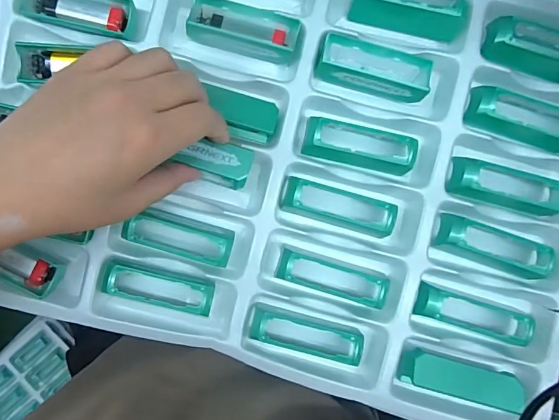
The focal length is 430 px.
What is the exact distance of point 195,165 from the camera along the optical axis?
292 millimetres

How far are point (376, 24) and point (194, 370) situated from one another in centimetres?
30.5

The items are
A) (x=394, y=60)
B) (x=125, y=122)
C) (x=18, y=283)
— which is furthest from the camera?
(x=394, y=60)

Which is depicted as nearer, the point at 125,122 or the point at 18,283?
the point at 125,122

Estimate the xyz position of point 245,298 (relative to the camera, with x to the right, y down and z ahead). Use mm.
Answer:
(-27, 64, 312)

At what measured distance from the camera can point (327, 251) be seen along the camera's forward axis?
0.337 m

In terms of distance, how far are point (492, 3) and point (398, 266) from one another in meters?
0.201

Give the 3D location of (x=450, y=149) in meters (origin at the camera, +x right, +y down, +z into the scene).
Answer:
(0.118, -0.043, 0.323)

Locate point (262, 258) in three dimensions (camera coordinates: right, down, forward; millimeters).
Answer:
(-15, 35, 313)

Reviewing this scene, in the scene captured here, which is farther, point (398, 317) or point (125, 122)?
point (398, 317)

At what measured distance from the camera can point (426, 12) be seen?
0.321 meters

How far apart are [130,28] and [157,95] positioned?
0.103 m

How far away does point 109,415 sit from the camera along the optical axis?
266 mm

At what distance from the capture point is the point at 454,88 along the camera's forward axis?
0.325 metres

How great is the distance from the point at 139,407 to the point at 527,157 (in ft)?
1.103

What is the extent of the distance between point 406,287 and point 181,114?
0.199m

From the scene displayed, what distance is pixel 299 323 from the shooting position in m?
0.313

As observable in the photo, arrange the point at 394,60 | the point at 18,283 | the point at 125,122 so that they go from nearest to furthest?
the point at 125,122 → the point at 18,283 → the point at 394,60

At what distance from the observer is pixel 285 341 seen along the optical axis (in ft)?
1.008

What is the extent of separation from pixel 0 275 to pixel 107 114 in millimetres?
163

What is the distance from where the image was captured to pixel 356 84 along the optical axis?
1.048 feet

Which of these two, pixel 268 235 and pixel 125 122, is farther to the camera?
pixel 268 235

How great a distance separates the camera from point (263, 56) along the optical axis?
309mm
